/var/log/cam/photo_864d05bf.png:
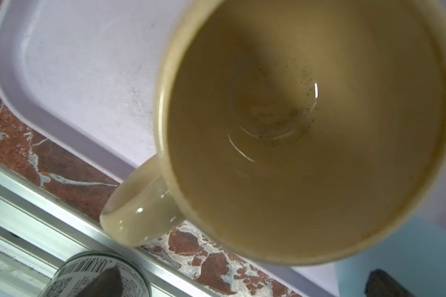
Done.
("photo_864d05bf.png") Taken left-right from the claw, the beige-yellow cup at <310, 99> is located 1.5 inches right.
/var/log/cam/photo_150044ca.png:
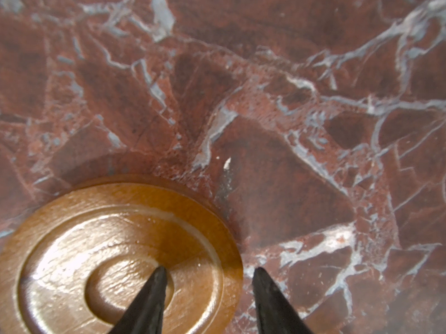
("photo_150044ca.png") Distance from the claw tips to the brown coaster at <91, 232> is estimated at 2.2 inches.
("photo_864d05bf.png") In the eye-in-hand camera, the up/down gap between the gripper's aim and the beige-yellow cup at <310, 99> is 1.8 inches up.
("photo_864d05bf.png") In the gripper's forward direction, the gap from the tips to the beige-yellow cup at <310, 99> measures 2.5 inches.
